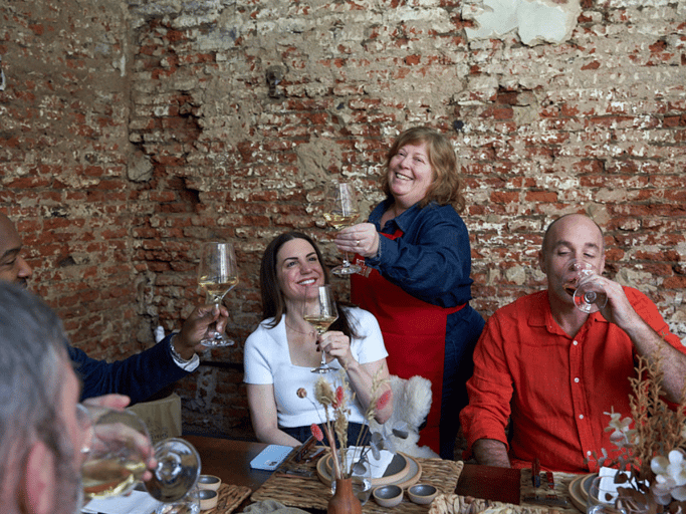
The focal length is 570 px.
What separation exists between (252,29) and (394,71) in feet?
3.07

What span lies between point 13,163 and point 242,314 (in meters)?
1.52

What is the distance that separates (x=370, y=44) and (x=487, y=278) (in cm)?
146

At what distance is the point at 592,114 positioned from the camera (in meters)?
2.89

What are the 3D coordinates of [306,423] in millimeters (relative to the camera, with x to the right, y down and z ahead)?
(-143, 659, 2275)

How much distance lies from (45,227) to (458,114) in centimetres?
241

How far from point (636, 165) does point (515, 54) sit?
83cm

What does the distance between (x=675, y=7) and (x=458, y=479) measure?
248cm

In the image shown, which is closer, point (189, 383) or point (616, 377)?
point (616, 377)

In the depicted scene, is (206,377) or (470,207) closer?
(470,207)

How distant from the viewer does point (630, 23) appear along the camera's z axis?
9.19 ft

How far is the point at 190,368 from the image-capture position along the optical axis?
1988mm

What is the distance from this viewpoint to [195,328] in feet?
6.26

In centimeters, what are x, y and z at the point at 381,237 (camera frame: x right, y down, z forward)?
(15, -7, 219)

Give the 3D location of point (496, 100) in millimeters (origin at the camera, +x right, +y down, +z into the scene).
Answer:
(817, -830, 3053)

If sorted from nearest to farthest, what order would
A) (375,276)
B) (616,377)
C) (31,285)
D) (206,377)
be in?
(616,377) → (375,276) → (31,285) → (206,377)

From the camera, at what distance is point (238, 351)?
3656 mm

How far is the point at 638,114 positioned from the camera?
2.82 meters

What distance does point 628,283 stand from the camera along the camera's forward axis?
290cm

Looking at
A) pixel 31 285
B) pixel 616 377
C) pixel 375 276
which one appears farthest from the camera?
pixel 31 285

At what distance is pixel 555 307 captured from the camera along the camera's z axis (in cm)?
216

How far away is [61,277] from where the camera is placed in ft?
11.1

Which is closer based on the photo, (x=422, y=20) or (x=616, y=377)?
(x=616, y=377)
